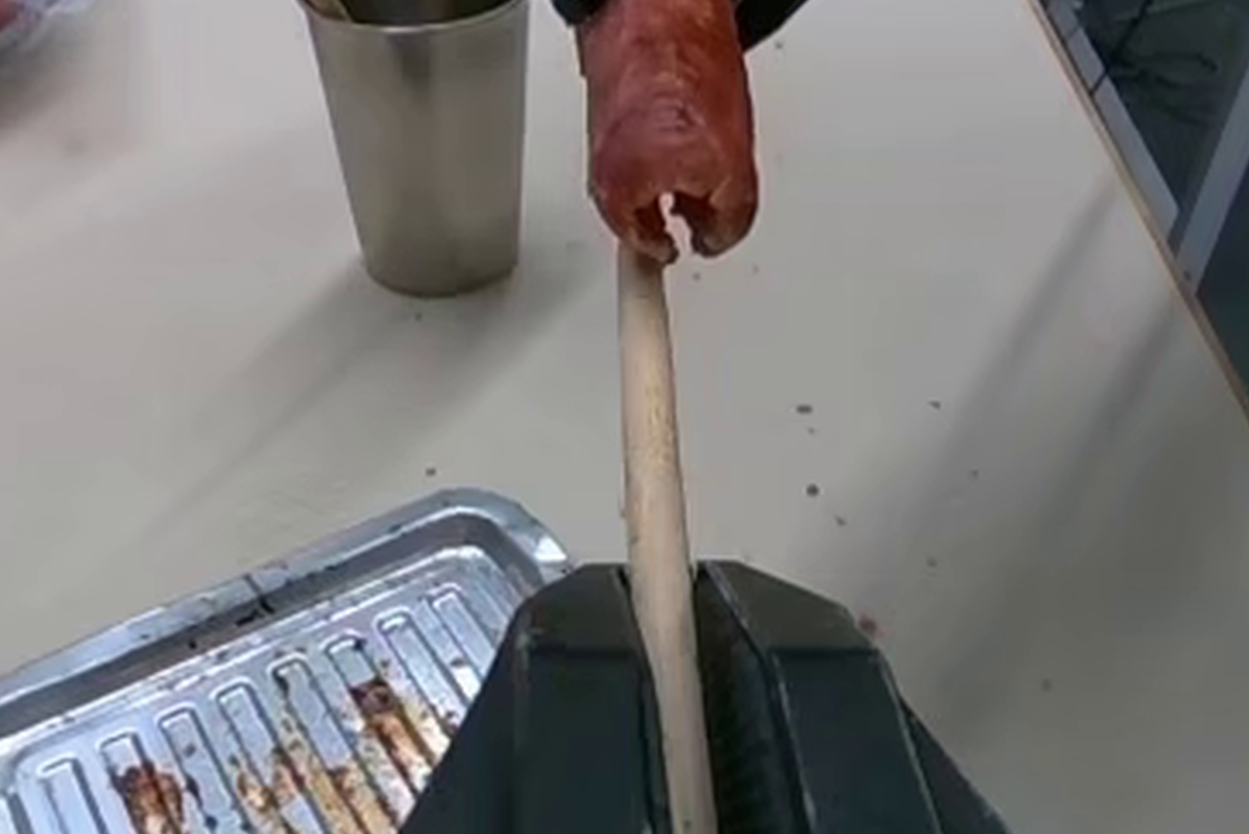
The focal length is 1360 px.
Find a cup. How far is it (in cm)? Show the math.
Pixel: (423, 73)
Opposite edges: (331, 114), (523, 114)
Size in pixels = 523 - 331 = 192 px
Real size ~ 5.2 cm
Depth = focal length * real size / size in pixels = 1360 * 5.2 / 192 = 36.8 cm
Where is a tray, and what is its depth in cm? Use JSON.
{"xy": [241, 739], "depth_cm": 27.2}
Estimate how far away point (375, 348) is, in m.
0.376
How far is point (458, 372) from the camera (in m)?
0.367
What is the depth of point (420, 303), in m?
0.392
